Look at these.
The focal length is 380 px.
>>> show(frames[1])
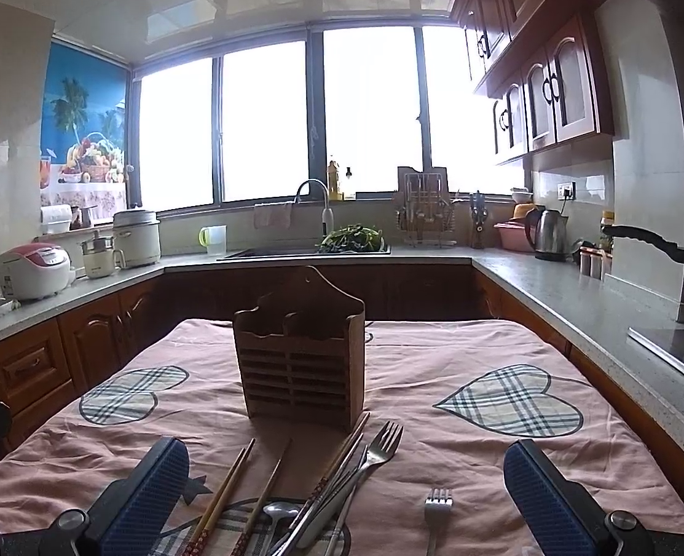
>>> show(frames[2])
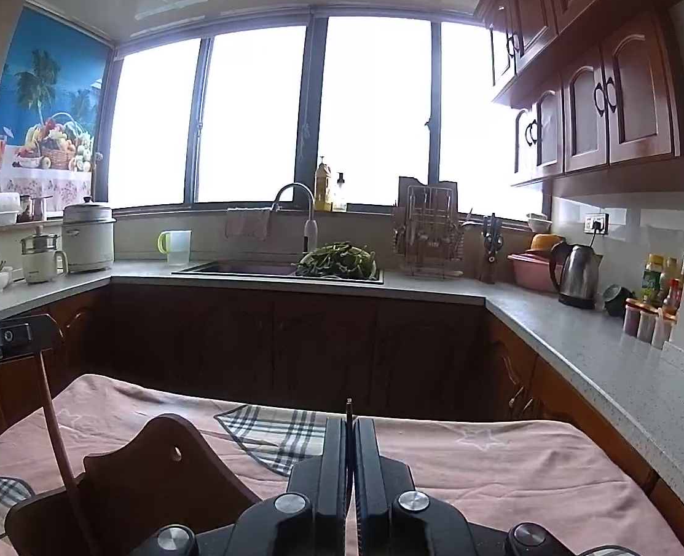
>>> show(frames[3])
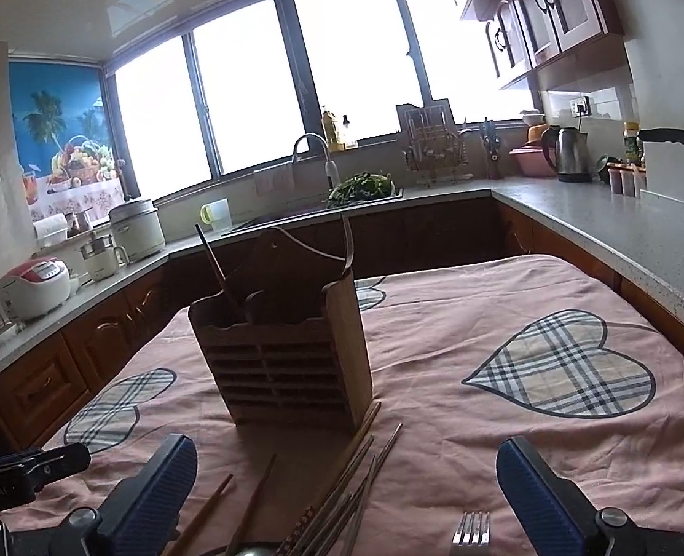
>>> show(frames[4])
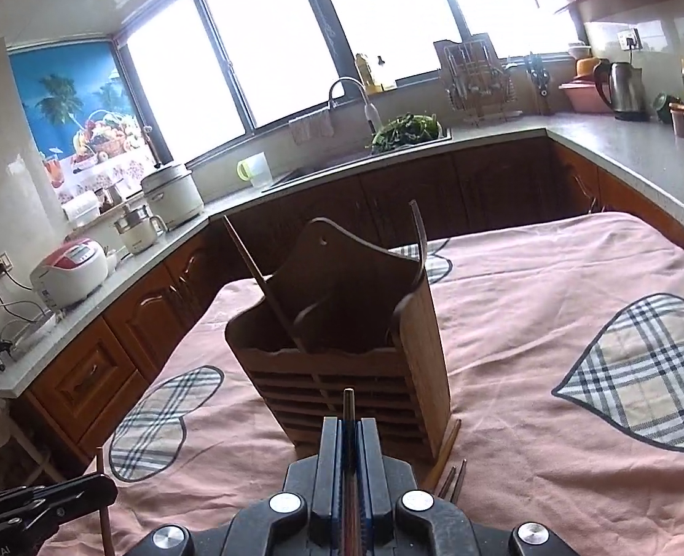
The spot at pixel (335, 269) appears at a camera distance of 28.6 cm.
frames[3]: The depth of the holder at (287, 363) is 32.0 cm.
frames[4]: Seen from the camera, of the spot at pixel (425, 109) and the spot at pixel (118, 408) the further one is the spot at pixel (425, 109).
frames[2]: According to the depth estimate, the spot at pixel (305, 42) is 185.4 cm from the camera.
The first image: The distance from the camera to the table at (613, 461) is 29.5 cm.
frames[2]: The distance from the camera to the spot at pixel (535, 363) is 75.5 cm.
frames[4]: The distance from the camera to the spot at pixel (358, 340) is 27.7 cm.
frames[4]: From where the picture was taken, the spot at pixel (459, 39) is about 163.3 cm away.
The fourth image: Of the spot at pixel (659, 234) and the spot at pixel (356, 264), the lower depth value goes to the spot at pixel (356, 264).
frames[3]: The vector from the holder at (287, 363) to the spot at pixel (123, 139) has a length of 265.4 cm.
